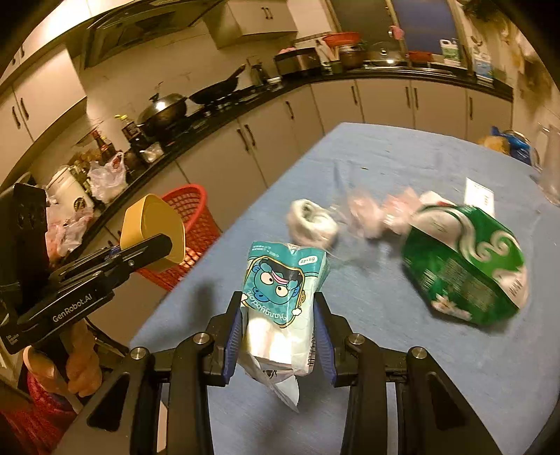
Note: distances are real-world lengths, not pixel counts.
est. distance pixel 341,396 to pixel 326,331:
4.6 in
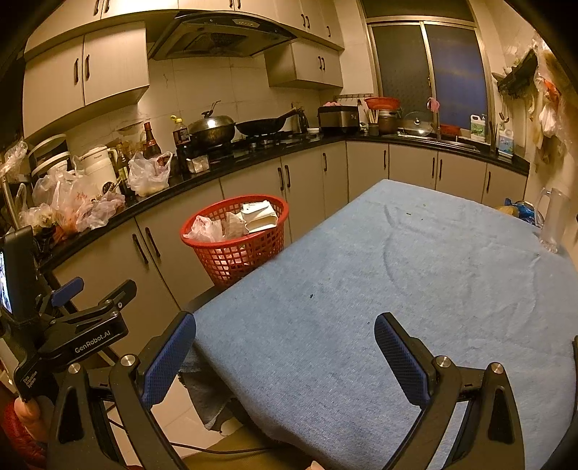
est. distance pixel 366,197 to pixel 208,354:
19.8 in
